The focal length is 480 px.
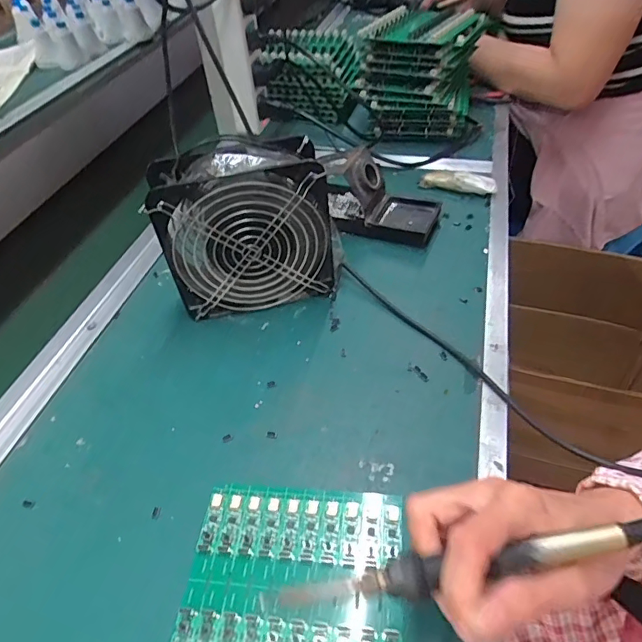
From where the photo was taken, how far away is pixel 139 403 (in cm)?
42.1

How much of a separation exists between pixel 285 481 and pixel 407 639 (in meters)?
0.130

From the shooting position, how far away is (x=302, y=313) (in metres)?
0.484

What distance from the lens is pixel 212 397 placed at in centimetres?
42.0

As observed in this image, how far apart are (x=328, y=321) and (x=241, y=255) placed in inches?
4.18

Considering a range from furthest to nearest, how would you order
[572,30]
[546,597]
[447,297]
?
[572,30] → [447,297] → [546,597]

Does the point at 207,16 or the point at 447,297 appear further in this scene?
the point at 207,16

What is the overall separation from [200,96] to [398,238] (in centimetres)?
33.1

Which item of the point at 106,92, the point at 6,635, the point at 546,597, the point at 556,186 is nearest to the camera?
the point at 546,597

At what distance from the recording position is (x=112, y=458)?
38.7 cm

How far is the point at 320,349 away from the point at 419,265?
6.12 inches

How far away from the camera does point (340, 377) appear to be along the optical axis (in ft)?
1.405

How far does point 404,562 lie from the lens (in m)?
0.243

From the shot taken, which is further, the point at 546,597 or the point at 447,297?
the point at 447,297

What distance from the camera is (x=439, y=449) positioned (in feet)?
1.230

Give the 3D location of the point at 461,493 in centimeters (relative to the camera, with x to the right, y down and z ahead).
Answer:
(7.8, 9.6, 27.0)

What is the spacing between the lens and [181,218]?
1.317 ft

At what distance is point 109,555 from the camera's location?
0.337 meters

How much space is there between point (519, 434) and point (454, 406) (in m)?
0.514

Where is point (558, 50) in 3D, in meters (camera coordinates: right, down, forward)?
(0.372, -0.424, 0.759)

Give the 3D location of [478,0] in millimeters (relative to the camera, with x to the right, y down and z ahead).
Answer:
(305, -620, 938)

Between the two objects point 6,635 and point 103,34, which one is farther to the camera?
point 103,34

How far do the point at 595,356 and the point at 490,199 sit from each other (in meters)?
0.755
